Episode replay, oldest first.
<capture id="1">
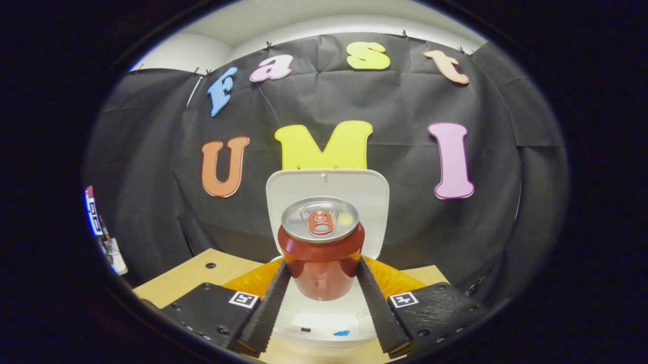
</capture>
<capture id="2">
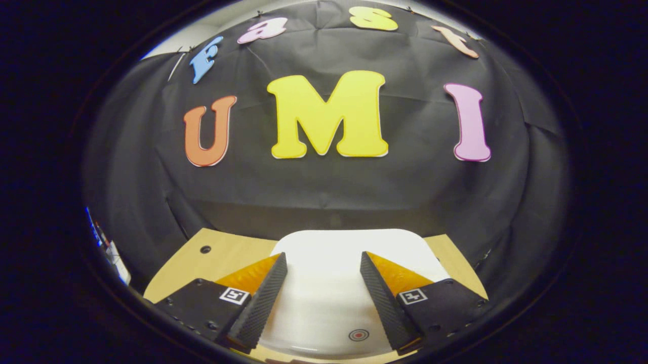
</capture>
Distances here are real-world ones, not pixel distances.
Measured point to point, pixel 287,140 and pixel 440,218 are 617 mm apart.
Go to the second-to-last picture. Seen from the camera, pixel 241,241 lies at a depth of 627 mm.
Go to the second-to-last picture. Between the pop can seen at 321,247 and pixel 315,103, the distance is 604 mm.
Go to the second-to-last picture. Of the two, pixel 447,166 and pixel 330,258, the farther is pixel 447,166.
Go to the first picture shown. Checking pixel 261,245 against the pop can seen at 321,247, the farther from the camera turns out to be pixel 261,245.
